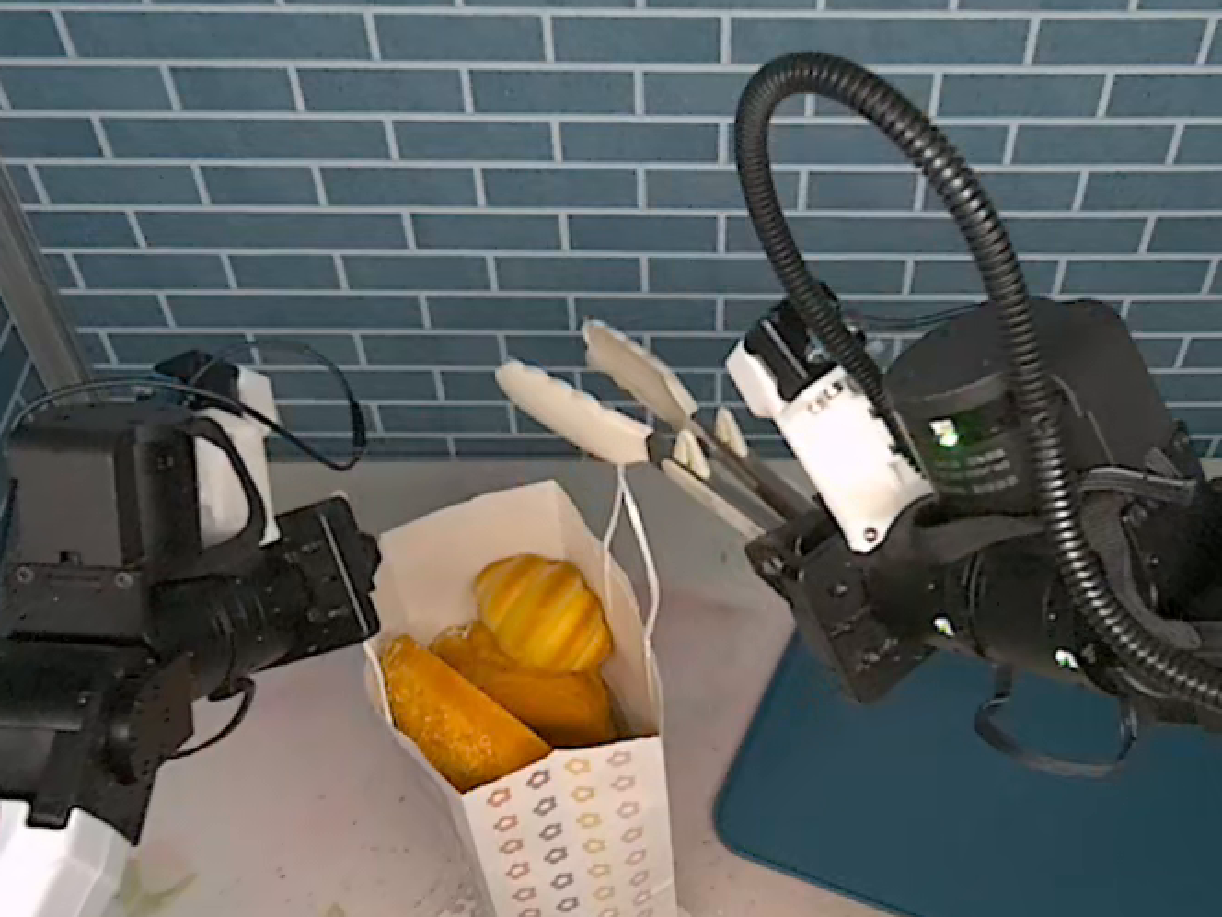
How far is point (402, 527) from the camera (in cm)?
82.7
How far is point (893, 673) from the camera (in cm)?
52.0
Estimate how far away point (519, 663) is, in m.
0.858
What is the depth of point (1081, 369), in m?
0.374
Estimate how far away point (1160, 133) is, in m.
1.033
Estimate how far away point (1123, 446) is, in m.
0.390
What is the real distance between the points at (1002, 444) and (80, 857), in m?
0.325
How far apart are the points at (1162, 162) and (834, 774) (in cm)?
53.6
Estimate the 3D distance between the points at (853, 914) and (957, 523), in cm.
59.6
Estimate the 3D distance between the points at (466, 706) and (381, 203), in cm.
49.2
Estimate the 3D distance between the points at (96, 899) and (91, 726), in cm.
5.9
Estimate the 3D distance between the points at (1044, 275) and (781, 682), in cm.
40.5
